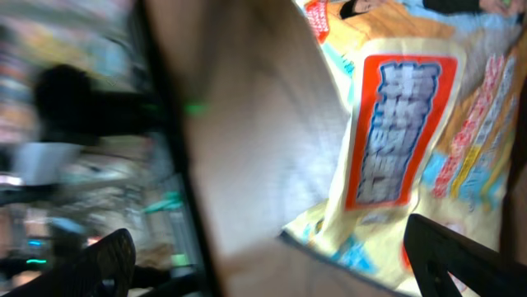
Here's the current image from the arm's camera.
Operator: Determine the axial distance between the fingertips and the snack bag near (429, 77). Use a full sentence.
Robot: The gripper's remaining advance to be level with the snack bag near (429, 77) is 0.056 m.
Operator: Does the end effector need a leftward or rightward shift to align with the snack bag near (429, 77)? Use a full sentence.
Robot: To reach the snack bag near (429, 77), the hand has to go right.
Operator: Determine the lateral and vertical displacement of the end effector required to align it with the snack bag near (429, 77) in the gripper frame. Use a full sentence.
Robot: Aligning the claw with the snack bag near (429, 77) in the end effector's frame takes 0.079 m to the right and 0.049 m up.
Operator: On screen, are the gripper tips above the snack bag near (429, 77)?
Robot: No.
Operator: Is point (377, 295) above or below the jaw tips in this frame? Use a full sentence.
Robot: Point (377, 295) appears below the jaw tips in the frame.
